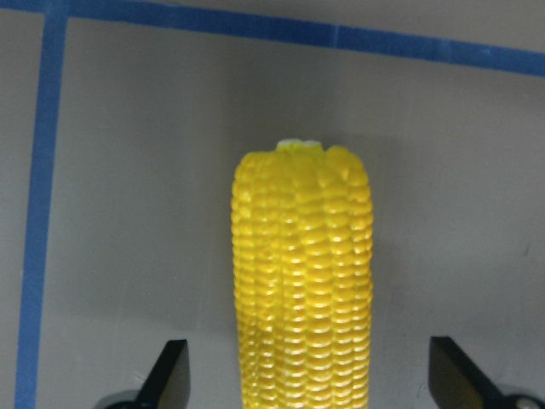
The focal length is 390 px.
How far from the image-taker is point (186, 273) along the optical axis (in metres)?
0.171

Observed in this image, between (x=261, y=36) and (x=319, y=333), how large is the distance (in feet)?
0.390

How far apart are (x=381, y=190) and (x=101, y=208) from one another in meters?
0.120

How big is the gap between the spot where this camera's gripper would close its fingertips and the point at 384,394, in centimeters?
4.7

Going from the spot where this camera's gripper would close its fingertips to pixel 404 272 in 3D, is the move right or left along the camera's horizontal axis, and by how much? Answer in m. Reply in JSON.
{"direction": "right", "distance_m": 0.044}

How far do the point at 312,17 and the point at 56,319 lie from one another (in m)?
0.170

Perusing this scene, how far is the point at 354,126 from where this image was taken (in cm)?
16.6

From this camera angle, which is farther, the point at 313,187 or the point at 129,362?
the point at 129,362

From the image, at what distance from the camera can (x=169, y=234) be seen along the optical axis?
17.0 centimetres

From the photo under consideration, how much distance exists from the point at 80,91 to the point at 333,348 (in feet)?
0.470

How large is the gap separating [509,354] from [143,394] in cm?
15.5

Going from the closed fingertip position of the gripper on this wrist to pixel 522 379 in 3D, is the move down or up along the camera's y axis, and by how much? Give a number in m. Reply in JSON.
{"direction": "down", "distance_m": 0.020}

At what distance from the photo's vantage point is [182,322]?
17.3cm

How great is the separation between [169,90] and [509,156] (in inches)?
5.75

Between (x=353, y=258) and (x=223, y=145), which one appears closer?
(x=353, y=258)

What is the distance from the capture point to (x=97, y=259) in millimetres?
171

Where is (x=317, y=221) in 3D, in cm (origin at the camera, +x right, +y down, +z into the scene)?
(1.3, 0.5, 12.3)

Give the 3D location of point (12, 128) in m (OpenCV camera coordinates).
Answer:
(-0.112, -0.032, 0.167)

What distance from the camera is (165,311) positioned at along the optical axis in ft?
0.566

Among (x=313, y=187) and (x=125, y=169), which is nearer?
(x=313, y=187)

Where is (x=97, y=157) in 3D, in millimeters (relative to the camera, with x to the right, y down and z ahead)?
(-76, -20, 167)

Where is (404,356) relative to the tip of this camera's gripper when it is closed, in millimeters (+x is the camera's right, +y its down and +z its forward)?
(45, 9, 13)

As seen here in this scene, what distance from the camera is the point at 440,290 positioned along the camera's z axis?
0.171m

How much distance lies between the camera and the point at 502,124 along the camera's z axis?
0.166m

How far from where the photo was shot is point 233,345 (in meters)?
0.173
